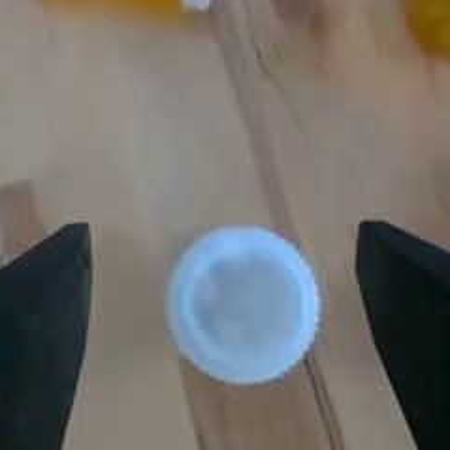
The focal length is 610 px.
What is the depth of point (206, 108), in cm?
18.8
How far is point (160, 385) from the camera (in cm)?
17.5
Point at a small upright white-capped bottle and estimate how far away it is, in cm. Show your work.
Position in the image: (243, 300)
Endpoints: (243, 226), (243, 385)
Span in pixels = 385 - 226 = 159 px
Real span ~ 3.1 cm
Distance = focal length * real span / span in pixels = 610 * 3.1 / 159 = 11.9 cm
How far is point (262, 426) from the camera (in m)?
0.170
